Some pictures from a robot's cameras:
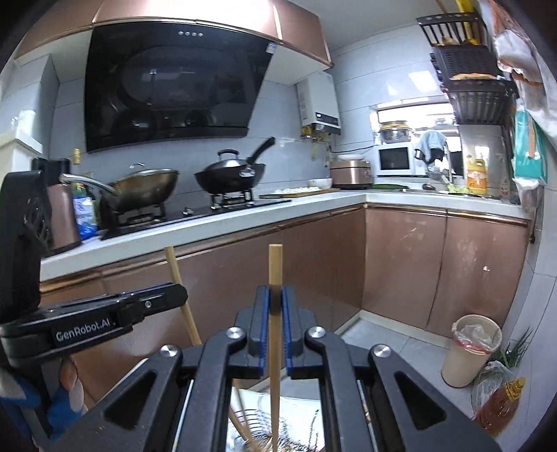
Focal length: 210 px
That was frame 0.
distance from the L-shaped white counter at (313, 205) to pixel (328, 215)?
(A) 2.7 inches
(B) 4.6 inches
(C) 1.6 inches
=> (B) 4.6 inches
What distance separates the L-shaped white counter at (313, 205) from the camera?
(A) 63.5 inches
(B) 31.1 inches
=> (B) 31.1 inches
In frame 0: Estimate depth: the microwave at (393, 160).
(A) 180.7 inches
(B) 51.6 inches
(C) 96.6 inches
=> (B) 51.6 inches
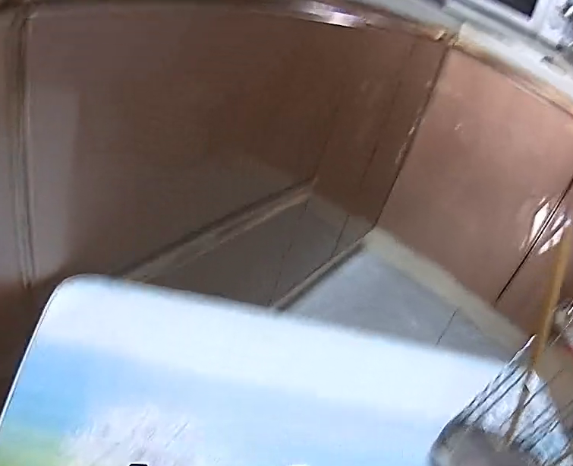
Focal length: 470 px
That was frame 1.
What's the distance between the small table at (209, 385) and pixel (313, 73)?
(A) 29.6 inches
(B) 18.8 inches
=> (B) 18.8 inches
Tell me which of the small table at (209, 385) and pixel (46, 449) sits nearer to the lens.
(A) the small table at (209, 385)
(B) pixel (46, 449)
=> (B) pixel (46, 449)
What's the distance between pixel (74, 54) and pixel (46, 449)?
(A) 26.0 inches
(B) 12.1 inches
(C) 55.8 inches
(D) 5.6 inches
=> (B) 12.1 inches
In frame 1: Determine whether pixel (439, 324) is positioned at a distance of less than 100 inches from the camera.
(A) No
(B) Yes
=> (B) Yes
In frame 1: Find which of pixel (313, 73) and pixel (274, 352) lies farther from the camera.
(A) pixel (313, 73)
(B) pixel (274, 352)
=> (A) pixel (313, 73)
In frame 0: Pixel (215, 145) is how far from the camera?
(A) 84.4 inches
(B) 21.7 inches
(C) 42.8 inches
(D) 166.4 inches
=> (C) 42.8 inches
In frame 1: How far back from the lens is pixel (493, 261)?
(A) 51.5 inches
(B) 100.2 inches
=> (A) 51.5 inches
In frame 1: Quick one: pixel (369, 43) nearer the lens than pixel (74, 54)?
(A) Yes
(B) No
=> (B) No
